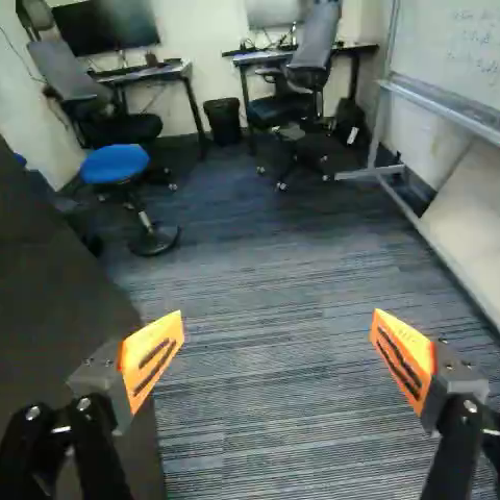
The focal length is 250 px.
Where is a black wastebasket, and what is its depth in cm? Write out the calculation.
Location: (222, 121)
Edges: (209, 124), (239, 120)
Span in the image = √((239 - 209)² + (124 - 120)²) = 30 px
Physical span ≈ 32.0 cm
Depth = focal length · physical span / span in the image = 250 · 32.0 / 30 = 266.7 cm
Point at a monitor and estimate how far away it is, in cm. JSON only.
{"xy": [107, 24], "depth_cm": 204.7}
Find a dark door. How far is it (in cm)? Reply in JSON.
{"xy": [13, 270], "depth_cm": 46.9}
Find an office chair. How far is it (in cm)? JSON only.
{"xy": [82, 80], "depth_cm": 169.6}
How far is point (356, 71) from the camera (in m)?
2.476
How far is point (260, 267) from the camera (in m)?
1.384
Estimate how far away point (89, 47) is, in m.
2.141
